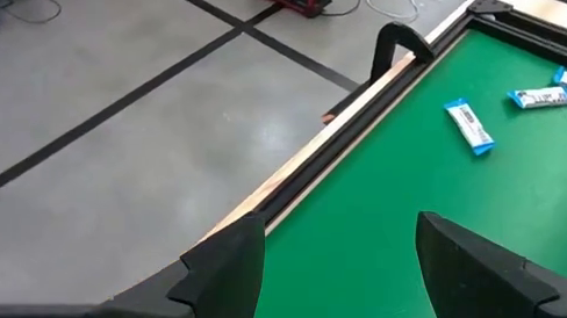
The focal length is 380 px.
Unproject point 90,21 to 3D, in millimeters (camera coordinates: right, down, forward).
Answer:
(-1119, -799, 2276)

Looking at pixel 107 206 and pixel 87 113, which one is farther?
pixel 87 113

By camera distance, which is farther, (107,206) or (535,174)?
(107,206)

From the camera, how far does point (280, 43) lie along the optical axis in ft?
6.67

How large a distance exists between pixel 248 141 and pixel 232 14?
98.4cm

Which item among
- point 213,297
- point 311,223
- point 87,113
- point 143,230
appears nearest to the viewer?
point 213,297

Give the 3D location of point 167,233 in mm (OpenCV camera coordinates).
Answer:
(-414, 271, 1385)

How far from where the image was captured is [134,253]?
52.99 inches

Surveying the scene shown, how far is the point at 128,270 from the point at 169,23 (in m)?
1.47

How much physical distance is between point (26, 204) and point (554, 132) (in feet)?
5.61

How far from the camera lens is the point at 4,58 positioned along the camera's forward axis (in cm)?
210.6

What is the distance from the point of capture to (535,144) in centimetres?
46.1

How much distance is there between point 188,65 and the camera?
196.8 cm

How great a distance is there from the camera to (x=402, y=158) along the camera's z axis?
0.46 meters

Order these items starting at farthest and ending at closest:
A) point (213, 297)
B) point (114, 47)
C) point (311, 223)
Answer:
point (114, 47), point (311, 223), point (213, 297)

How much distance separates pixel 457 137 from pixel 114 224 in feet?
4.26

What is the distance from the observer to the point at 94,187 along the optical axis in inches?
60.56

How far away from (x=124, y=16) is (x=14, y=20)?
65.1cm

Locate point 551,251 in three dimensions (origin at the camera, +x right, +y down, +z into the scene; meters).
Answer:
(0.285, 0.098, 0.375)

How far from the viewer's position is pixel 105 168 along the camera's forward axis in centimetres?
158.9

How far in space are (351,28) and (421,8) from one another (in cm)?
46.4

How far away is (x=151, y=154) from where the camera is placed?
162.0 centimetres

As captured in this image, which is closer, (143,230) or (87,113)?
(143,230)
